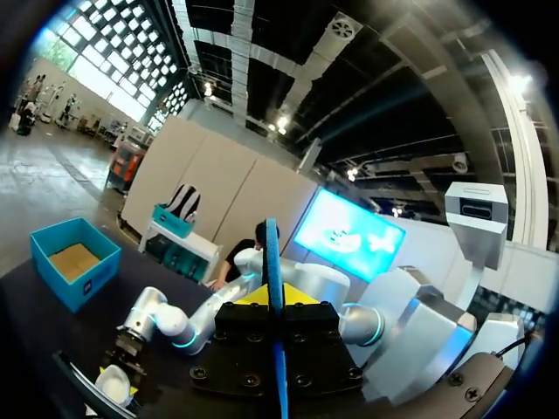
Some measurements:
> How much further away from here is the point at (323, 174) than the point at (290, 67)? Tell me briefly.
3.82 metres behind.
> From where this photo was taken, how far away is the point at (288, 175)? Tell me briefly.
About 2.16 metres from the camera.
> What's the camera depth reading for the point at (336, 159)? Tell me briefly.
Approximately 6.47 metres.
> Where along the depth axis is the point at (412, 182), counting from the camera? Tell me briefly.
Roughly 5.17 metres from the viewpoint.
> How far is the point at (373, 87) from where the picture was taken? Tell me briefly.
It's roughly 3.33 metres from the lens.
